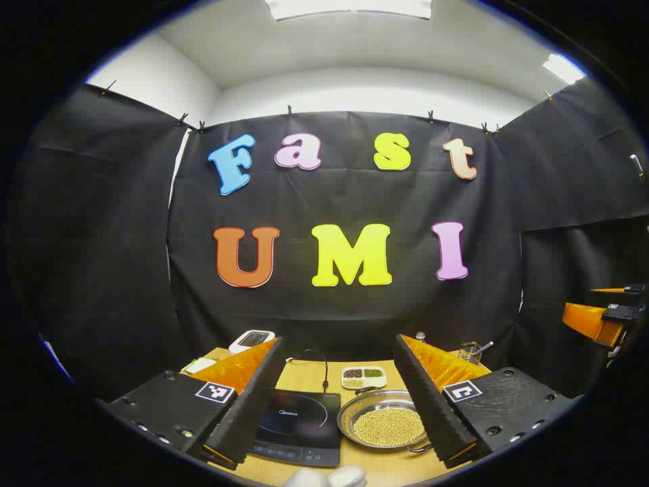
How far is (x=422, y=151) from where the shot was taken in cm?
94.7

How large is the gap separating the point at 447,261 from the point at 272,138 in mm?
1102

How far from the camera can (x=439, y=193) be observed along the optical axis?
896 mm

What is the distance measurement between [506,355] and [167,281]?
176.2 centimetres

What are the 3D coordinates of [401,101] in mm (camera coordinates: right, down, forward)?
(463, -1042, 1032)

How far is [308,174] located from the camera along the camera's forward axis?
960 mm

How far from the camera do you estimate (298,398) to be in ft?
1.493

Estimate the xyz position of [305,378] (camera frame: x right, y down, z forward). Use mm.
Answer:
(-79, 539, 626)

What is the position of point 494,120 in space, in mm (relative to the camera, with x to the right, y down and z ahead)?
(1236, -1074, 976)

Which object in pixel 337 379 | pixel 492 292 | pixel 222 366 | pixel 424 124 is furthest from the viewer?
pixel 424 124

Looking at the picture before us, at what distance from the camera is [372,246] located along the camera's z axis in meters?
0.906

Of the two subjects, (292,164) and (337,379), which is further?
(292,164)

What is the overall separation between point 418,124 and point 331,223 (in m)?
0.840

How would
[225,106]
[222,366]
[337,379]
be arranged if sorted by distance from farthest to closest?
[225,106] > [337,379] > [222,366]

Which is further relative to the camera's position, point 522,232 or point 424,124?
point 424,124

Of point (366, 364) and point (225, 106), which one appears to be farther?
point (225, 106)

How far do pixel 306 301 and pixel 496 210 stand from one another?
3.432 ft

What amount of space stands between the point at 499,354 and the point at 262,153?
1.711 m

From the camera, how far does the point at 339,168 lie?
959mm

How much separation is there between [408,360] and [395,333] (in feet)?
2.812

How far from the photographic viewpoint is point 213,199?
945 millimetres

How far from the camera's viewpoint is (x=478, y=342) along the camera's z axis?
29.19 inches

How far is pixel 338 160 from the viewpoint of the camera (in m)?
0.964
